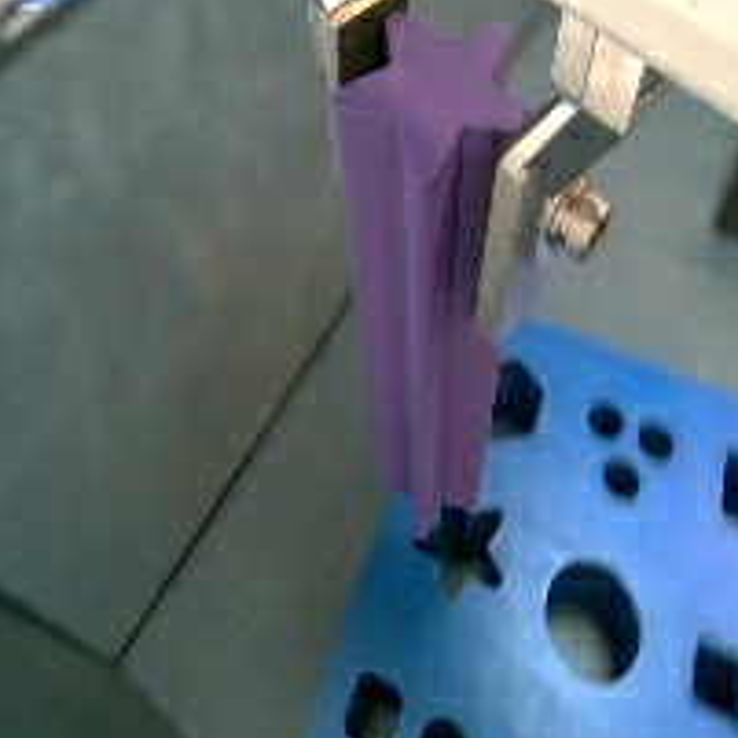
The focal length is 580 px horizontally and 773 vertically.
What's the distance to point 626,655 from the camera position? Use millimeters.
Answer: 278
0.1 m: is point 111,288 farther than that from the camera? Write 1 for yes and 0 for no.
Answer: 1
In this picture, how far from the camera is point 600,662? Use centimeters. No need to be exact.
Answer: 30
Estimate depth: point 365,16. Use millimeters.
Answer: 132
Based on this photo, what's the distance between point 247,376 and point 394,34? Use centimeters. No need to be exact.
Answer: 26
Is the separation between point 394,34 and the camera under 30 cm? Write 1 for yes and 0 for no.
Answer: 1
